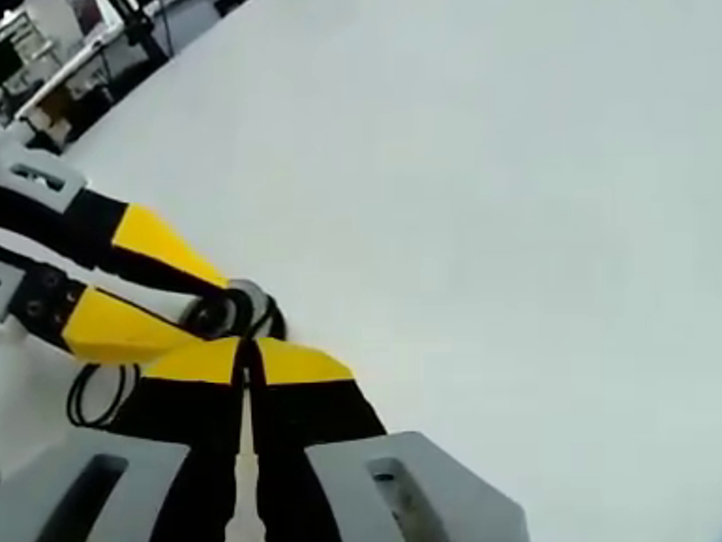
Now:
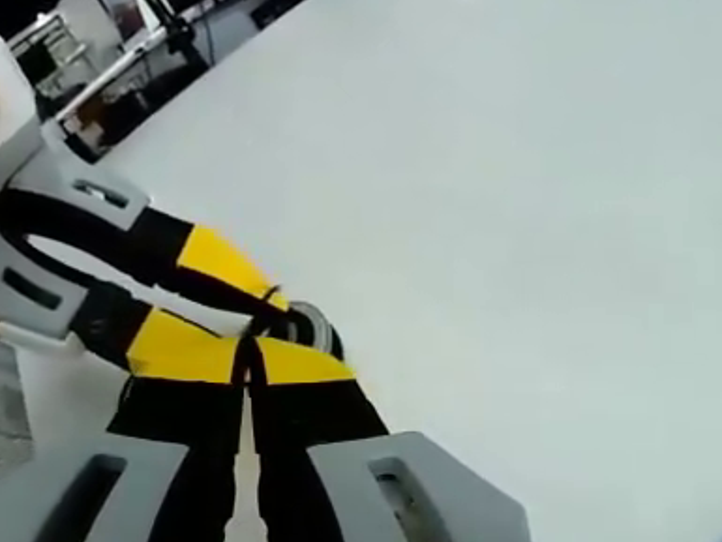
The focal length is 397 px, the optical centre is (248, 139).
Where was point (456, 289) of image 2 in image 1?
[417, 280]
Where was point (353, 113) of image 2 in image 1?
[309, 97]
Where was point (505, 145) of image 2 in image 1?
[468, 124]
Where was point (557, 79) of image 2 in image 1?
[523, 56]
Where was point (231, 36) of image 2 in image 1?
[192, 26]
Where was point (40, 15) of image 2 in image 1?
[7, 13]
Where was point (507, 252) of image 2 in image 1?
[472, 238]
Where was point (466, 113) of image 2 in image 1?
[426, 93]
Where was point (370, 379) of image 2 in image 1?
hidden
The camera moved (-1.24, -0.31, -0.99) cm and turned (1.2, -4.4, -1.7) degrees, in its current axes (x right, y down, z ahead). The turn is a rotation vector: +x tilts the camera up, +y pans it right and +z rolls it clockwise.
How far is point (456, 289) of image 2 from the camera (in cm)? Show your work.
Match in image 1: (417, 280)
Lens distortion: too large to triangulate
Depth by eye ~ 13.3 cm
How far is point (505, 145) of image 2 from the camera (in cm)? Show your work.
Match in image 1: (468, 124)
Lens distortion: too large to triangulate
Depth by eye ~ 17.9 cm
